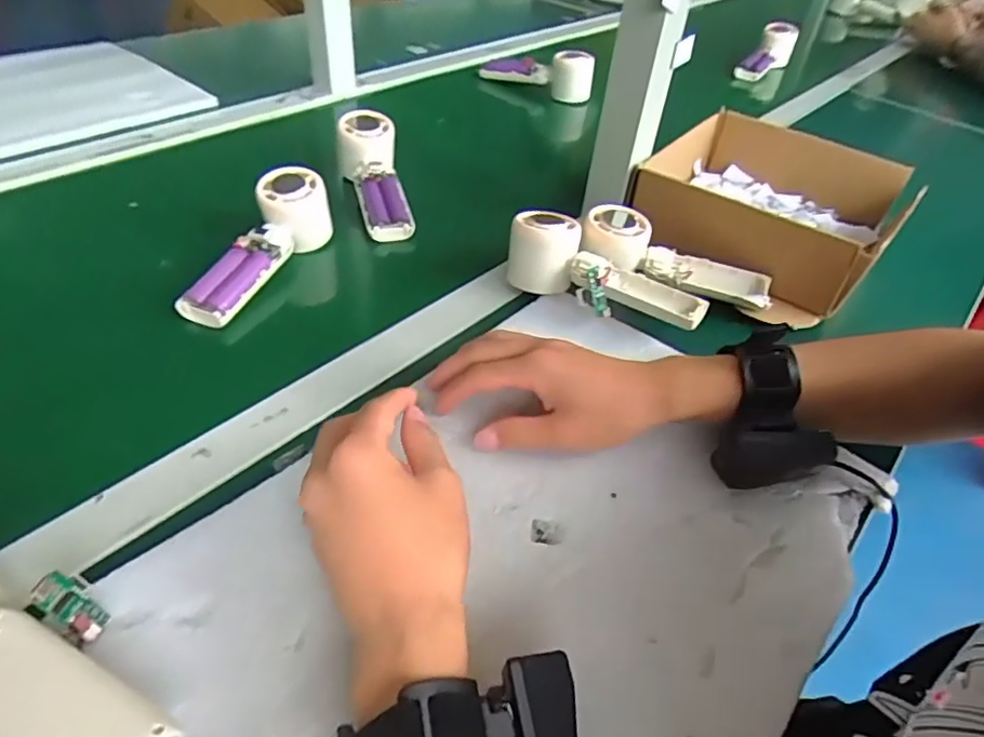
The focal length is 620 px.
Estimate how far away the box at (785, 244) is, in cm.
60.1
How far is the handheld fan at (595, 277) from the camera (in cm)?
49.5
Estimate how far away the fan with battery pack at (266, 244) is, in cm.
51.4
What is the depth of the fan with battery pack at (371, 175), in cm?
61.8
